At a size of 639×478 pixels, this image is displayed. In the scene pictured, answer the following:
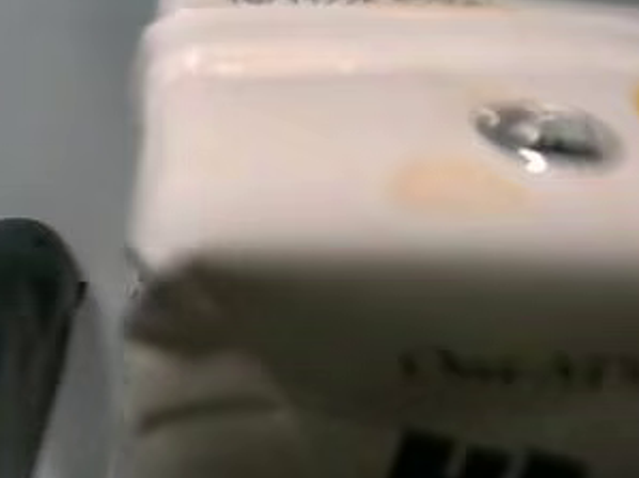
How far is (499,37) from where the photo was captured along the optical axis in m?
0.072

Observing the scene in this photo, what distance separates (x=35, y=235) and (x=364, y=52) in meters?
0.039

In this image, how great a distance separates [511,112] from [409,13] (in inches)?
0.57

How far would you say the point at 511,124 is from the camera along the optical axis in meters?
0.064

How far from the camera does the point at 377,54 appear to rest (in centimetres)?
6.9

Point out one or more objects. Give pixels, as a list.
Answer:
- upright carton (449, 344)

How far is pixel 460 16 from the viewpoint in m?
0.075

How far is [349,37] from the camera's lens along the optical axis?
70 mm

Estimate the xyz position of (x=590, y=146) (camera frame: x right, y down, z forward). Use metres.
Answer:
(0.019, -0.007, 0.065)

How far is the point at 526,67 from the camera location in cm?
6.9

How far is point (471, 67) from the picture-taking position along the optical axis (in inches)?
2.70

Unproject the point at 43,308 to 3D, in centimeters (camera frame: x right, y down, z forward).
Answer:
(-2.6, 0.7, 7.9)

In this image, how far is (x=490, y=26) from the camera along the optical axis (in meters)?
0.074
